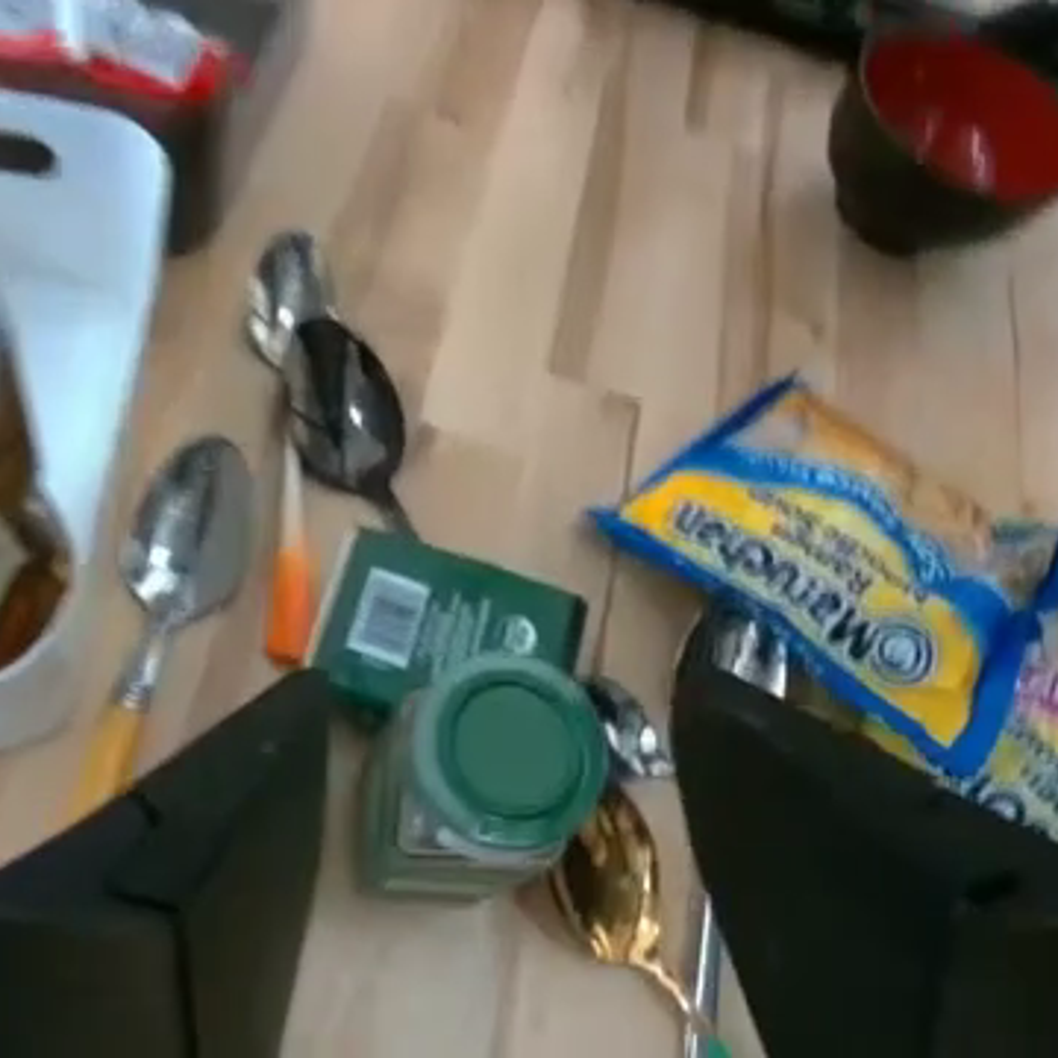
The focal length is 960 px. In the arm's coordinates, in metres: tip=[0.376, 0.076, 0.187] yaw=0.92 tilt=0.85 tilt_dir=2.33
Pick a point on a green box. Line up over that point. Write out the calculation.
Green box: pixel (407, 615)
Spot straight below the gripper: (331, 914)
Offset right in the picture ~ 0.017 m
Offset up in the picture ~ 0.085 m
Picture right, in the arm's axes = (cos(yaw), sin(yaw)) = (cos(0.92), sin(0.92)) = (0.606, 0.796)
Picture up, in the arm's axes = (-sin(yaw), cos(yaw)) = (-0.796, 0.606)
Move = offset right * picture right + offset up * picture up = 0.017 * (0.606, 0.796) + 0.085 * (-0.796, 0.606) = (-0.057, 0.065) m
New position = tip + move = (0.376, 0.076) + (-0.057, 0.065) = (0.319, 0.141) m
Length of the move = sqrt((-0.057)**2 + 0.065**2) = 0.086 m
Already lined up (within 0.02 m)? 0.086 >= 0.02, so no
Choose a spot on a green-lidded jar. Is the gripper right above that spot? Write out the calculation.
Green-lidded jar: pixel (480, 771)
Spot straight below the gripper: (331, 914)
Offset right in the picture ~ 0.021 m
Offset up in the picture ~ 0.017 m
Picture right, in the arm's axes = (cos(yaw), sin(yaw)) = (cos(0.92), sin(0.92)) = (0.606, 0.796)
Picture up, in the arm's axes = (-sin(yaw), cos(yaw)) = (-0.796, 0.606)
Move = offset right * picture right + offset up * picture up = 0.021 * (0.606, 0.796) + 0.017 * (-0.796, 0.606) = (-0.001, 0.027) m
New position = tip + move = (0.376, 0.076) + (-0.001, 0.027) = (0.375, 0.103) m
Length of the move = sqrt((-0.001)**2 + 0.027**2) = 0.027 m
Lined up (within 0.02 m)? 0.027 >= 0.02, so no
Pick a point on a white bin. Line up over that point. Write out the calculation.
White bin: pixel (57, 177)
Spot straight below the gripper: (331, 914)
Offset right in the picture ~ -0.110 m
Offset up in the picture ~ 0.229 m
Picture right, in the arm's axes = (cos(yaw), sin(yaw)) = (cos(0.92), sin(0.92)) = (0.606, 0.796)
Picture up, in the arm's axes = (-sin(yaw), cos(yaw)) = (-0.796, 0.606)
Move = offset right * picture right + offset up * picture up = -0.110 * (0.606, 0.796) + 0.229 * (-0.796, 0.606) = (-0.249, 0.051) m
New position = tip + move = (0.376, 0.076) + (-0.249, 0.051) = (0.127, 0.127) m
Length of the move = sqrt((-0.249)**2 + 0.051**2) = 0.254 m
Already lined up (within 0.02 m)? 0.254 >= 0.02, so no
